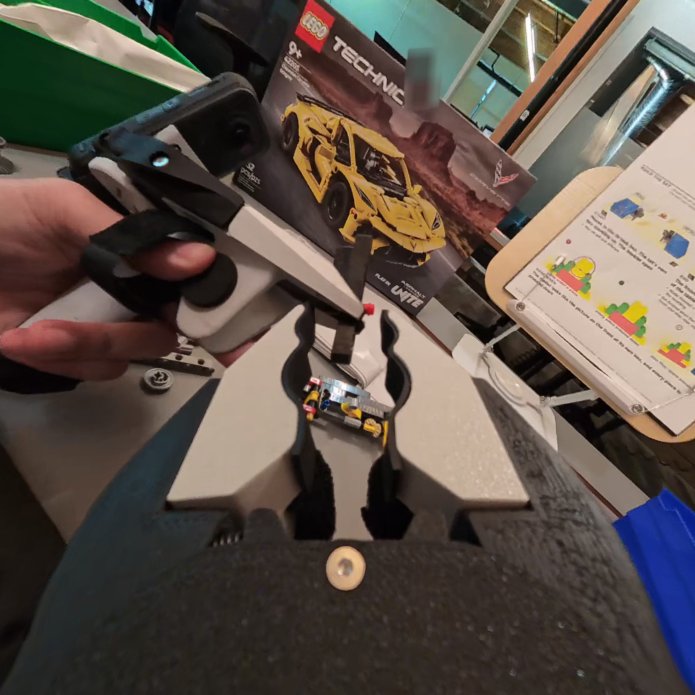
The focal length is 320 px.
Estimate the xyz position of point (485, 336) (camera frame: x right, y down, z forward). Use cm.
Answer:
(102.9, -8.8, 239.2)

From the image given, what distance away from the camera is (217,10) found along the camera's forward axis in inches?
45.91

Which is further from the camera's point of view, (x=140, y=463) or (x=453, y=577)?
(x=140, y=463)

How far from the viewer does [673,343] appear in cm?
41.2

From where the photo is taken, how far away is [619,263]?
430mm

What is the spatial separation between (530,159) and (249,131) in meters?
4.007

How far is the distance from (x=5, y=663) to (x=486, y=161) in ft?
1.893

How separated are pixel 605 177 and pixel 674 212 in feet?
0.311

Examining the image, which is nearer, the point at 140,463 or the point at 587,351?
the point at 140,463

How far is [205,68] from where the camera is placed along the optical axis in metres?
1.177

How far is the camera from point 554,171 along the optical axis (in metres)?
3.419

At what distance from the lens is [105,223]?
0.134 m

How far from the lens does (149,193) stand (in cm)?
14.3

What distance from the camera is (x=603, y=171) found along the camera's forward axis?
1.434 feet

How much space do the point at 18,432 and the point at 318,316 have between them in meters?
0.173

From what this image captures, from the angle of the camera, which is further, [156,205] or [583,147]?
[583,147]

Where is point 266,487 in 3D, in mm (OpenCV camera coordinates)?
(-17, 29, 66)
